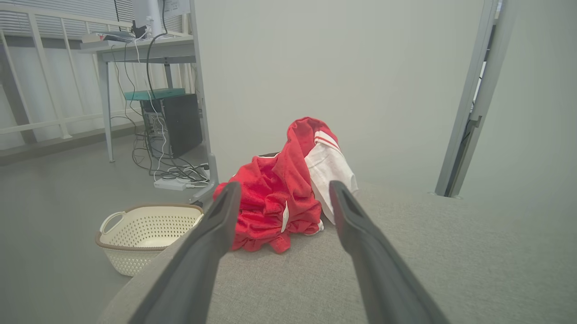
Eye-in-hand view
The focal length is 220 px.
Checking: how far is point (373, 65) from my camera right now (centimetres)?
Its depth is about 67.8 centimetres.
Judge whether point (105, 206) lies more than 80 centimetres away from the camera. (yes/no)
Yes.
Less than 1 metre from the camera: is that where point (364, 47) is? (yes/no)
Yes.
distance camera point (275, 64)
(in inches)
31.8 inches from the camera.
